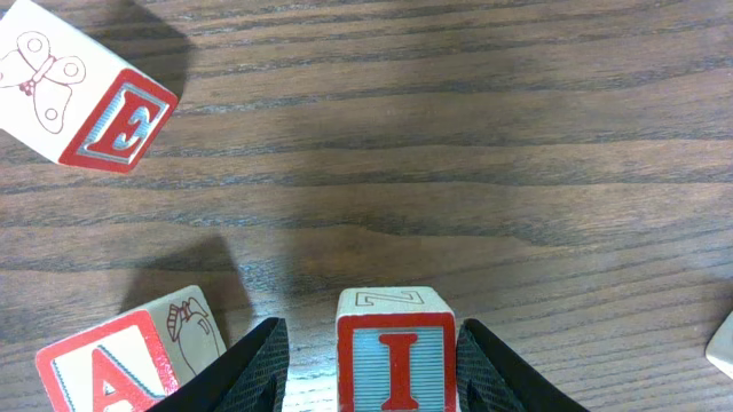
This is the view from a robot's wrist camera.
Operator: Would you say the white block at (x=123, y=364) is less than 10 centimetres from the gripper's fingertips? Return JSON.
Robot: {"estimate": true}
